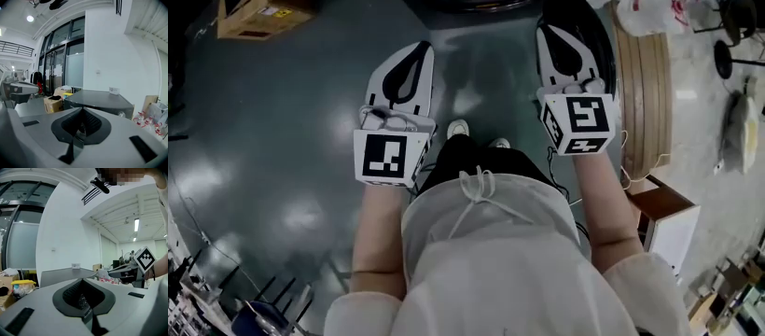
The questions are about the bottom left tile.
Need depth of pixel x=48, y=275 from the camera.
It's roughly 45.1 centimeters from the lens.

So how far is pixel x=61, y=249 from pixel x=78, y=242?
Just about 57.0 centimeters.

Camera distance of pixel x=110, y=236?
It's 318.3 centimeters away.

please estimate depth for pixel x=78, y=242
About 151.6 centimeters.

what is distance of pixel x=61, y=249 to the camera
116.0 centimeters, roughly.

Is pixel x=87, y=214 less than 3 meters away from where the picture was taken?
yes

